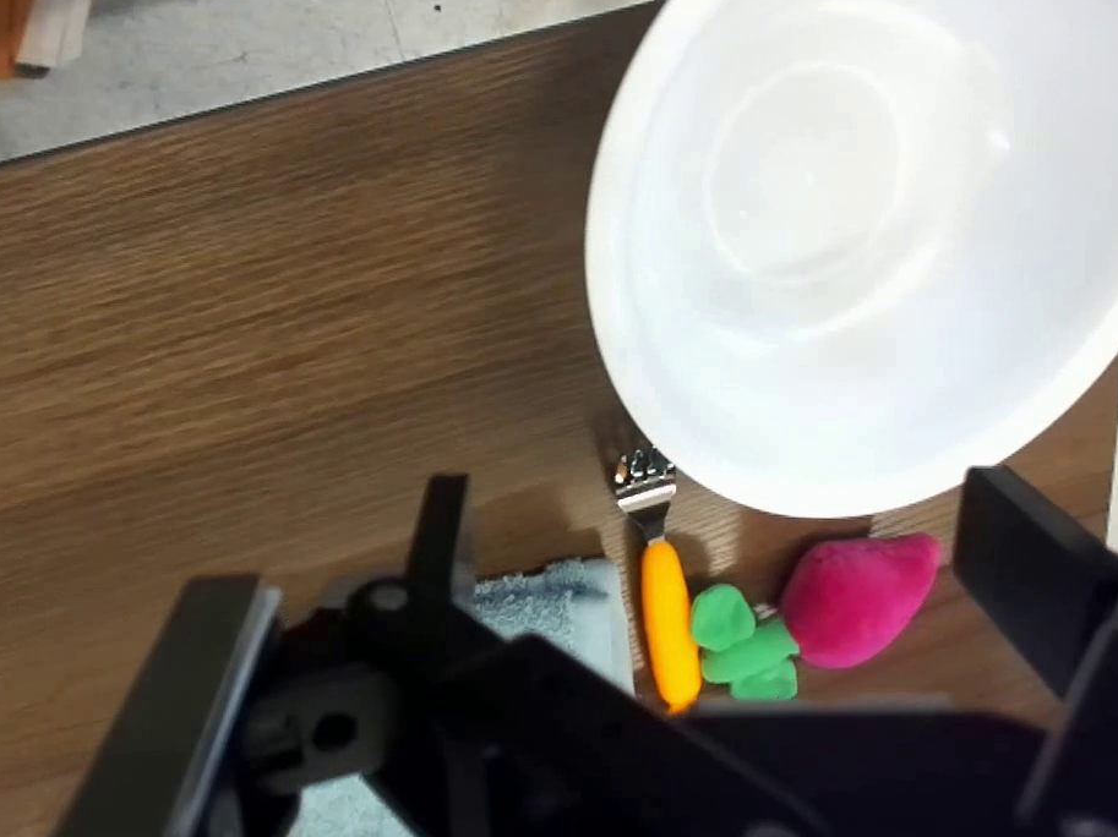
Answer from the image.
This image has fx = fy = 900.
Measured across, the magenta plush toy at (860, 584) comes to 61 mm.
